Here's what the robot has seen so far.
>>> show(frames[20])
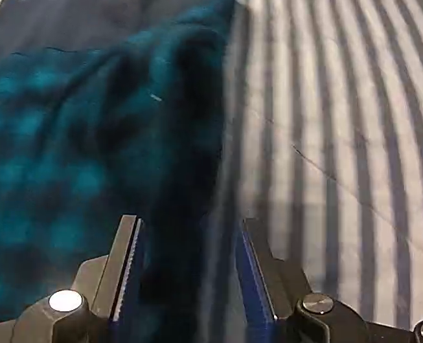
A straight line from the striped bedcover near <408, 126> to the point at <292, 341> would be 229 millimetres long.
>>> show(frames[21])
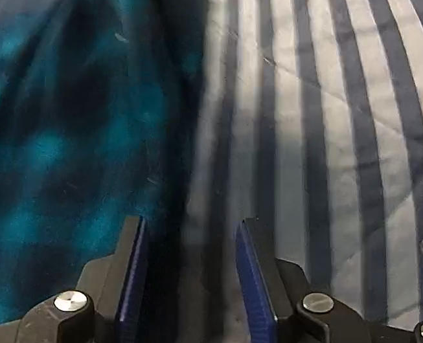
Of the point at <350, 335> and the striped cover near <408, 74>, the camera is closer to the point at <350, 335>.
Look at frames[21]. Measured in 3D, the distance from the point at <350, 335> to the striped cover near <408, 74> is 133 millimetres.
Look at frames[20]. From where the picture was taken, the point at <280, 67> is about 322 millimetres away.
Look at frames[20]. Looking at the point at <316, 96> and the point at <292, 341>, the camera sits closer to the point at <292, 341>.
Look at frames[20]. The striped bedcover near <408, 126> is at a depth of 259 millimetres.
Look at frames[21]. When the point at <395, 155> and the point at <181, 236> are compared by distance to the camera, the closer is the point at <395, 155>.
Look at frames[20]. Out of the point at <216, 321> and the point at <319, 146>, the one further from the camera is the point at <319, 146>.
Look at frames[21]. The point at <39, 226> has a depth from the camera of 216 millimetres.
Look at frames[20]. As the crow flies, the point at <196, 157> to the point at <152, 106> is 54 millimetres.
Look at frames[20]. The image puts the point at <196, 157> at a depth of 287 millimetres.
